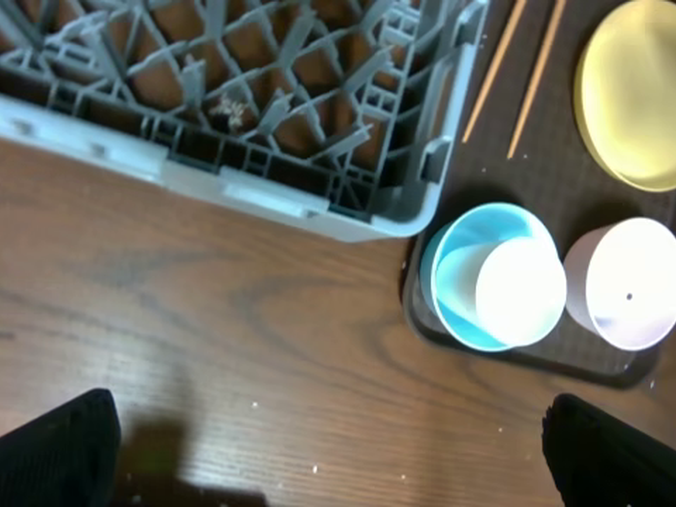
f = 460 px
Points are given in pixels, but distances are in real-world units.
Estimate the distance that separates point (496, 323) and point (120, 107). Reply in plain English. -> The straight-line distance between point (496, 323) and point (120, 107) is 30.4 cm.
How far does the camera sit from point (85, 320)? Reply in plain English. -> The distance between the lens and point (85, 320) is 32.7 cm.
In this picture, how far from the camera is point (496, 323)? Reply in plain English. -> Point (496, 323) appears at a camera distance of 32.1 cm.
